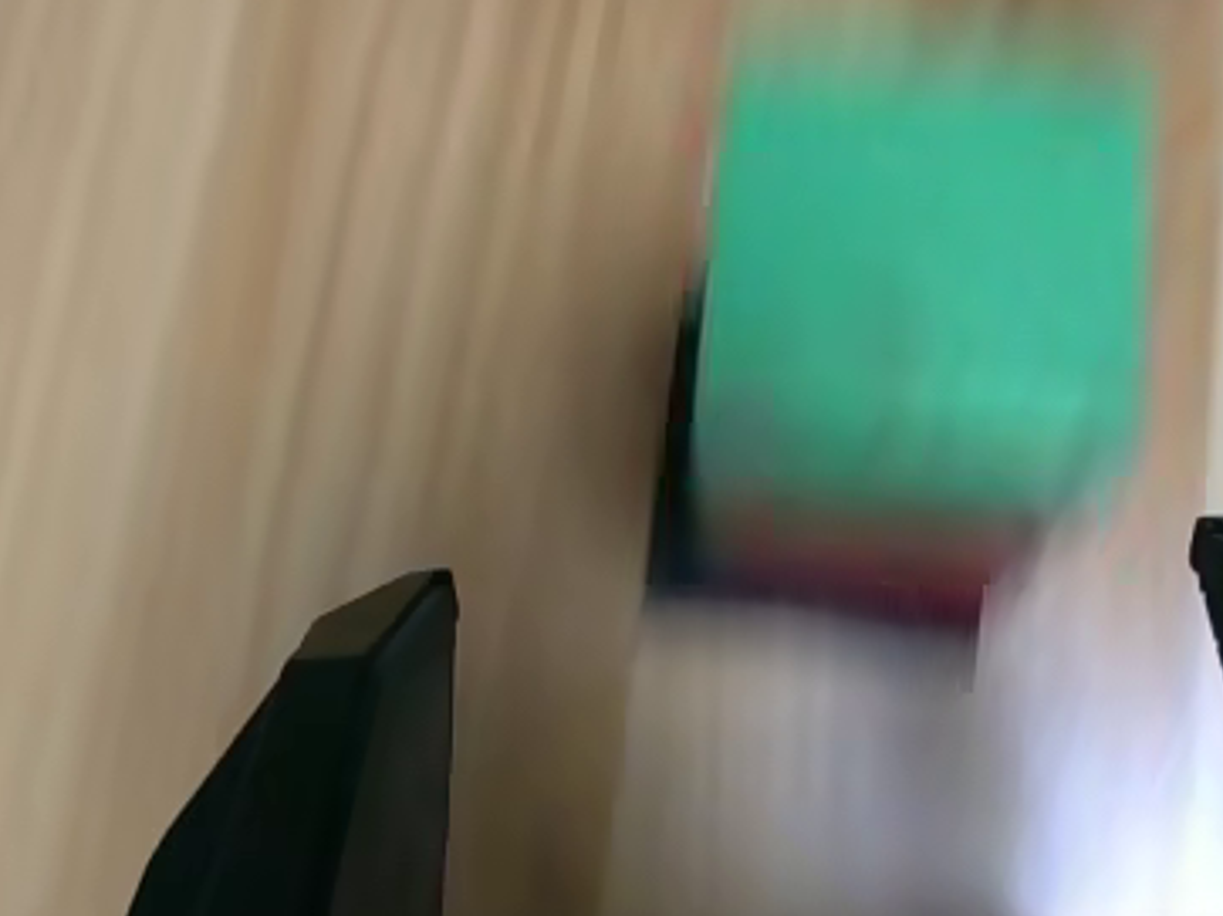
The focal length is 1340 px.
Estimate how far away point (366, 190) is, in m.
0.215
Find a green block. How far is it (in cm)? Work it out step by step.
Pixel: (924, 292)
Edge pixels: (712, 265), (1147, 287)
Span in pixels = √((1147 − 712)² + (287 − 265)²) = 436 px
Actual span ≈ 4.0 cm
Distance from the camera = focal length × actual span / span in pixels = 1340 × 4.0 / 436 = 12.3 cm
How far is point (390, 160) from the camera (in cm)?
21.6
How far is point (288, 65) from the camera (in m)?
0.220
